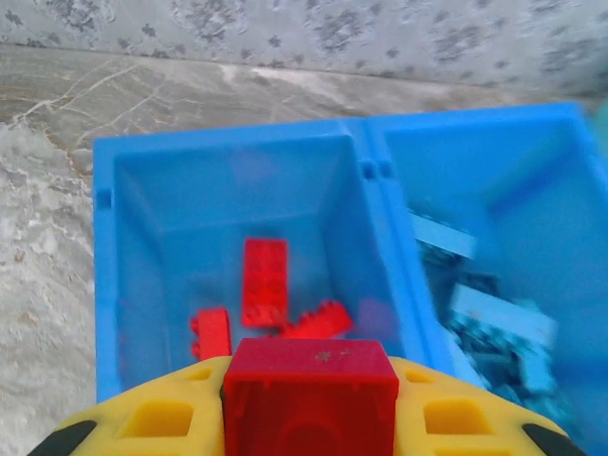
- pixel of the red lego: [310, 366]
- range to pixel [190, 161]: 227 millimetres
